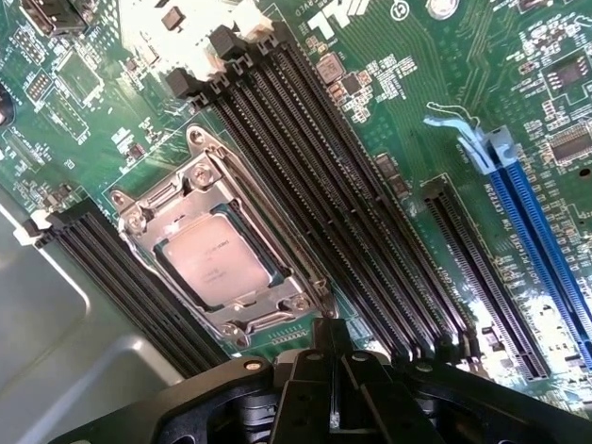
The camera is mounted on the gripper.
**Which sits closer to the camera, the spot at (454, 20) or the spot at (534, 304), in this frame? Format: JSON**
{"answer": "spot at (454, 20)"}

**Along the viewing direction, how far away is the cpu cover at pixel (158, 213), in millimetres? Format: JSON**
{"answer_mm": 160}

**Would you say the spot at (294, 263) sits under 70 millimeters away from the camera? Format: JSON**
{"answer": false}

